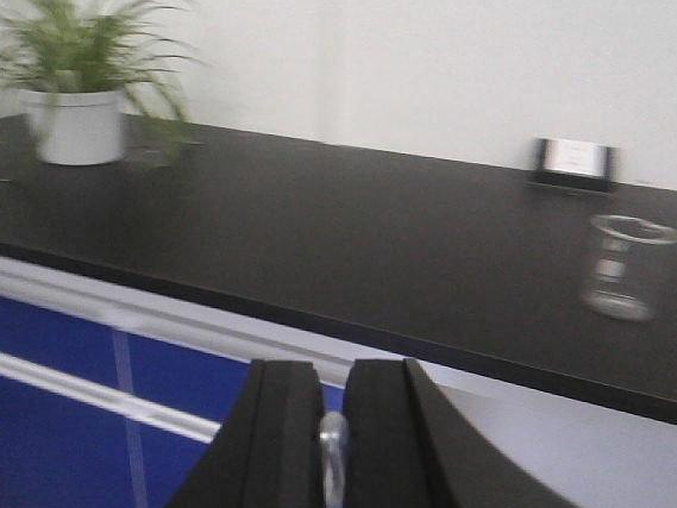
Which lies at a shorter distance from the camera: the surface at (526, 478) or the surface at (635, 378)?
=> the surface at (526, 478)
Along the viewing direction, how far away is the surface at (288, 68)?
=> approx. 50.1 in
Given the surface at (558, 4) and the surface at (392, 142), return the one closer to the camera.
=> the surface at (558, 4)
